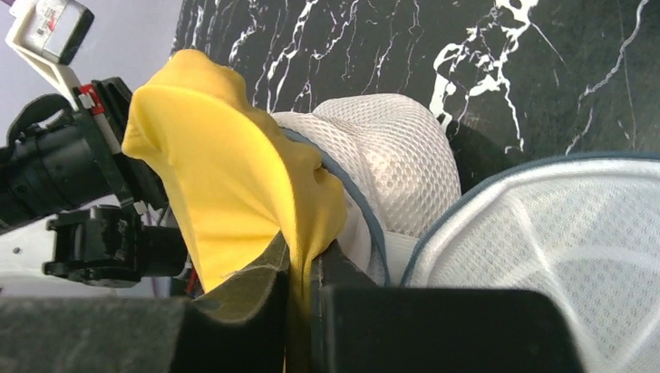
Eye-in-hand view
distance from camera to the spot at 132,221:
42.9 centimetres.
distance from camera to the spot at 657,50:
17.8 centimetres.
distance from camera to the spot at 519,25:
22.7 centimetres.
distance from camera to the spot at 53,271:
38.7 centimetres.
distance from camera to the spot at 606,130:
18.8 centimetres.
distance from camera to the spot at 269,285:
8.4 centimetres.
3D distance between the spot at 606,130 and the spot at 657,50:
4.0 centimetres.
